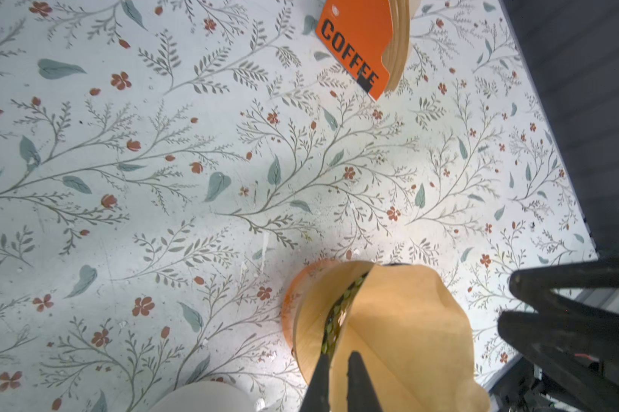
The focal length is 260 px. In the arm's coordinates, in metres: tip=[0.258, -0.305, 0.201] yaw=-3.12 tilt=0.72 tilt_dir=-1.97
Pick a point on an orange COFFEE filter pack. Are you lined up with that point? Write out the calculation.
Orange COFFEE filter pack: pixel (352, 42)
Where the gripper would land, going straight down: (275, 307)
Offset right in the image ≈ 0.073 m
Offset up in the image ≈ 0.281 m
Image right, in the arm's axes = (cos(yaw), sin(yaw)) = (cos(-3.12), sin(-3.12)) = (-1.000, -0.022)
Image up, in the arm's axes = (-sin(yaw), cos(yaw)) = (0.022, -1.000)
Move = offset right × image right + offset up × image up = 0.073 × (-1.000, -0.022) + 0.281 × (0.022, -1.000) = (-0.067, -0.283) m
Target = tip + move = (0.258, -0.305) + (-0.067, -0.283) = (0.191, -0.588) m
Length of the move = √((-0.067)² + (-0.283)²) = 0.291 m
Lined up (within 0.02 m)? 0.291 ≥ 0.02, so no
